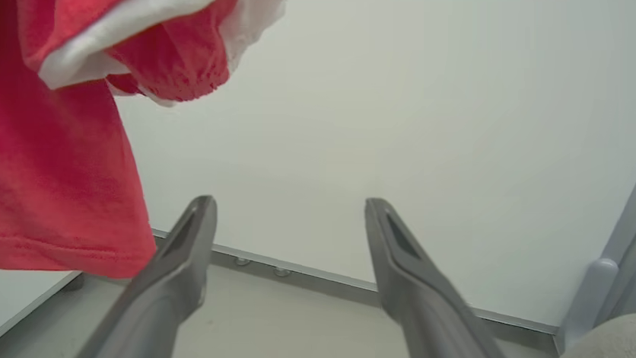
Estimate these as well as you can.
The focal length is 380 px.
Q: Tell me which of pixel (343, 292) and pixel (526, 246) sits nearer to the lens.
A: In the depth comparison of pixel (343, 292) and pixel (526, 246), the closer one is pixel (526, 246).
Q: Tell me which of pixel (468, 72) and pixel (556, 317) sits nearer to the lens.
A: In the depth comparison of pixel (468, 72) and pixel (556, 317), the closer one is pixel (468, 72).
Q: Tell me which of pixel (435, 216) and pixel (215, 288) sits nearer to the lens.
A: In the depth comparison of pixel (435, 216) and pixel (215, 288), the closer one is pixel (435, 216).
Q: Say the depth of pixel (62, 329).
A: The camera is separated from pixel (62, 329) by 62.6 cm.
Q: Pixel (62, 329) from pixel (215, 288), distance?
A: Pixel (62, 329) and pixel (215, 288) sit about 28.9 cm from each other.
